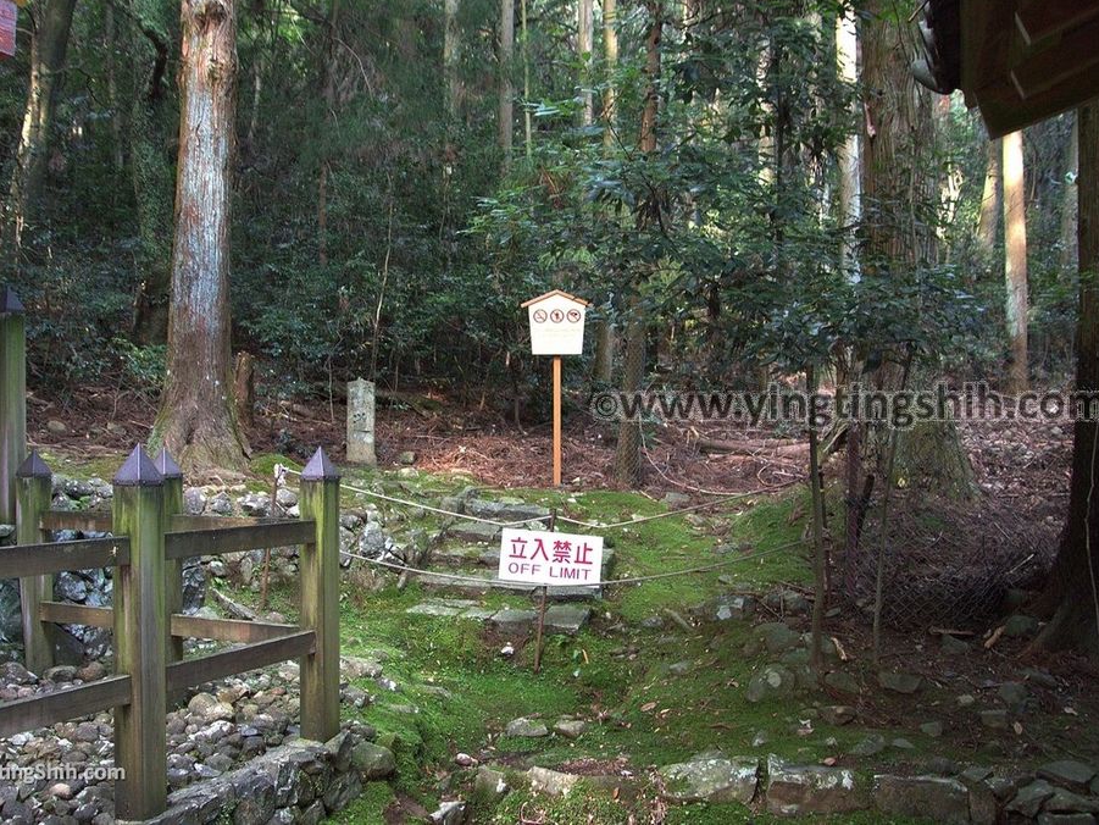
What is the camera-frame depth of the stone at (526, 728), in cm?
522.7
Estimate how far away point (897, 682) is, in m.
5.109
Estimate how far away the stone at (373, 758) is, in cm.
434.0
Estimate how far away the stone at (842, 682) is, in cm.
518.4
